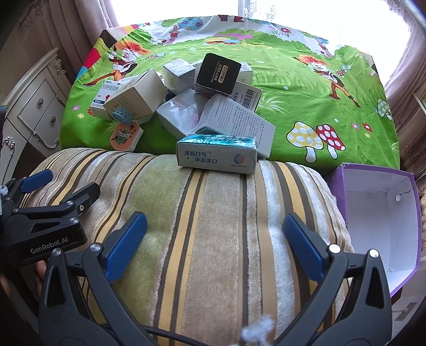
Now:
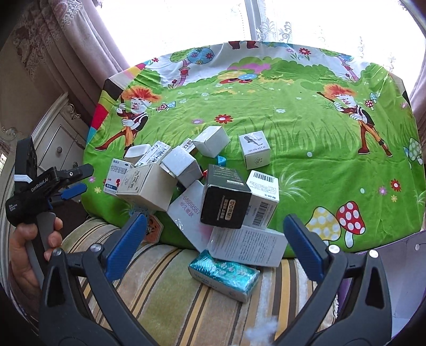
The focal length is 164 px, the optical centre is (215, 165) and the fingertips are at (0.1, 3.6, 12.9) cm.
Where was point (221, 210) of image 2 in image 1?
[215, 73]
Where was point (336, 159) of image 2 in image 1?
[310, 96]
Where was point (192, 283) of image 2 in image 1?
[181, 171]
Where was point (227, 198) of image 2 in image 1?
[221, 63]
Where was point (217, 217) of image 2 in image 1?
[211, 79]
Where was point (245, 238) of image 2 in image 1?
[236, 112]
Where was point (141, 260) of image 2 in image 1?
[118, 163]
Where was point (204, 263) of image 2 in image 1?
[197, 136]
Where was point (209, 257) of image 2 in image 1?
[200, 133]
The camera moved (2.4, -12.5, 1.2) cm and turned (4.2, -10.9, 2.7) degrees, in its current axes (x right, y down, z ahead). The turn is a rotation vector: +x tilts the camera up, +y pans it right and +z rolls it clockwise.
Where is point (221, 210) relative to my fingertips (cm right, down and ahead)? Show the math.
Same point in image 1: (215, 73)
Lens distortion: too large to triangulate
Depth by eye ≈ 13.8 cm
Right of the camera = (x - centre x) * depth / focal length = (221 - 215) * 13.8 / 164 = 0.5 cm
Down from the camera = (y - centre y) * depth / focal length = (210 - 165) * 13.8 / 164 = 3.8 cm
Offset = (right, down, depth) - fingertips = (0.5, 3.8, 13.8) - (0.1, 3.6, 12.9) = (0.4, 0.2, 0.9) cm
Between the fingers? maybe
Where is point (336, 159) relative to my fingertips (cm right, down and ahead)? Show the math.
Same point in image 1: (310, 96)
Lens distortion: too large to triangulate
Depth by eye ≈ 23.3 cm
Right of the camera ≈ 21.5 cm
Down from the camera ≈ -1.0 cm
Offset = (right, down, depth) - fingertips = (21.5, -1.0, 23.3) - (0.1, 3.6, 12.9) = (21.4, -4.6, 10.4) cm
Between the fingers? no
